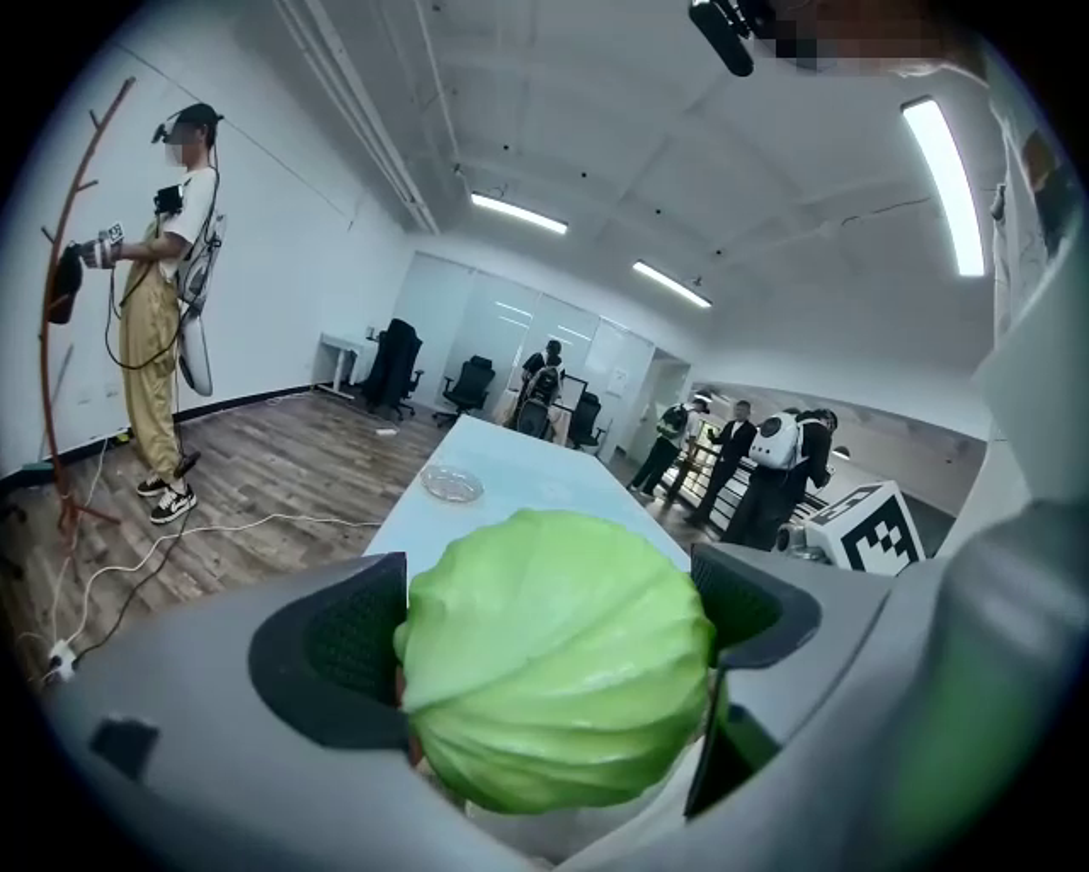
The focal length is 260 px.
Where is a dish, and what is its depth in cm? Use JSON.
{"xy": [455, 486], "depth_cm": 59.9}
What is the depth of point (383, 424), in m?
2.570
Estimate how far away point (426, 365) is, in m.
3.833
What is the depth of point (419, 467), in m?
2.073
